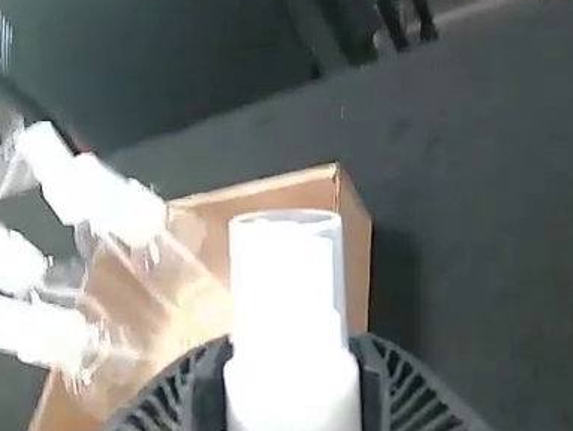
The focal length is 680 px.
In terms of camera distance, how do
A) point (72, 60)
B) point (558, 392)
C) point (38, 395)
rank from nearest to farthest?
point (558, 392), point (38, 395), point (72, 60)

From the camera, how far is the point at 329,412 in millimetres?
114

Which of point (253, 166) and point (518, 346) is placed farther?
point (253, 166)

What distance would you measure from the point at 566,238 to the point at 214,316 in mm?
178

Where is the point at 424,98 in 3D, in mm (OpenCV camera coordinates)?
(81, -69, 401)

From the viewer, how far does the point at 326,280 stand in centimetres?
11.6

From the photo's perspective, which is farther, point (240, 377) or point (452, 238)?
point (452, 238)

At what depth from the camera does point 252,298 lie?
0.378ft

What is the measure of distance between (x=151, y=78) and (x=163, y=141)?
27.1cm

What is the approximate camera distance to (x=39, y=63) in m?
0.716

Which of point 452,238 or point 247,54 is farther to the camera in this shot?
point 247,54

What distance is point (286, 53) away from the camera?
28.98 inches

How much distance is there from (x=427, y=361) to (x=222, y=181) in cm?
19.5

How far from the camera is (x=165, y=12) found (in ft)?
2.250

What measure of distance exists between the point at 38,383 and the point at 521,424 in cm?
28.4

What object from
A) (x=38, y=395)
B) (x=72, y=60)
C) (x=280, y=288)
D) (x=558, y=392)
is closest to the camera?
(x=280, y=288)

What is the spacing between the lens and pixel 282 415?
11.2 cm

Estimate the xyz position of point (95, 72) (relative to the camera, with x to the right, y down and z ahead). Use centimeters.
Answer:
(-19.9, -14.8, 72.9)

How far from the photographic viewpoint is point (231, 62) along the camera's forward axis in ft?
2.420

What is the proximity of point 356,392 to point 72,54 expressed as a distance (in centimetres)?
66.5

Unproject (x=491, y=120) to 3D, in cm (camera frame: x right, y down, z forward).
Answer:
(11.1, -5.1, 36.7)

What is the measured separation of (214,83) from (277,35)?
0.089 metres

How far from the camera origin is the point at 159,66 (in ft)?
2.404
